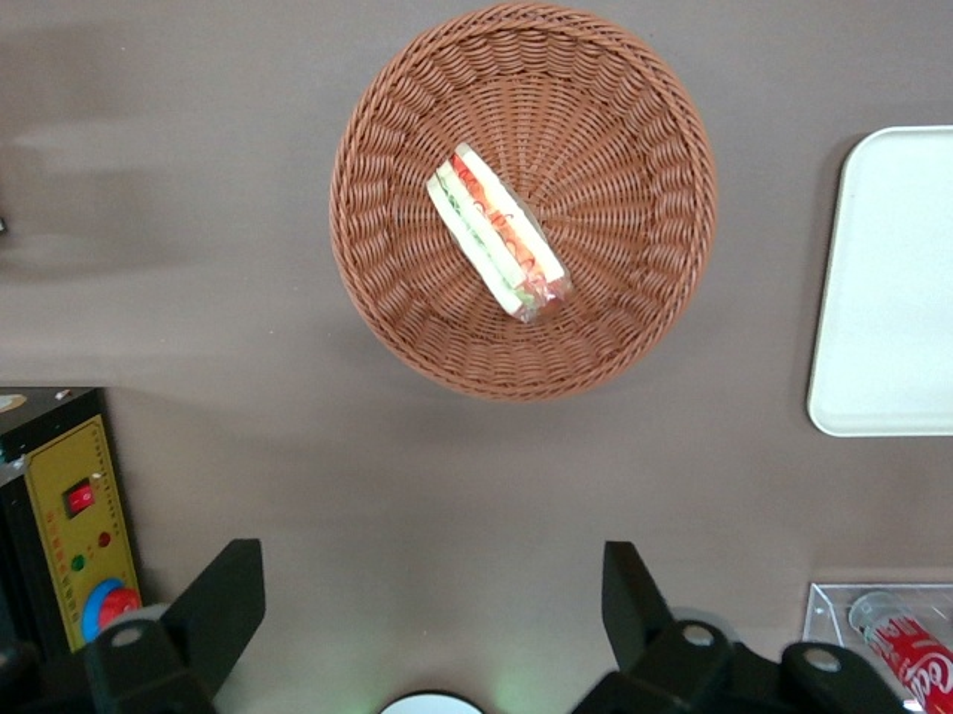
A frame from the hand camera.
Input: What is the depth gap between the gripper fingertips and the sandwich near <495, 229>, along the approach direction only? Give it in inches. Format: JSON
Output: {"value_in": 10.4}
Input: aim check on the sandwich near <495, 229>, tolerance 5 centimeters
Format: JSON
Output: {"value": false}
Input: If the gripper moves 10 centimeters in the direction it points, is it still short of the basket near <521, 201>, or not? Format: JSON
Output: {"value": true}
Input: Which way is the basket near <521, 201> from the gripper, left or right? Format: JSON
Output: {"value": "right"}
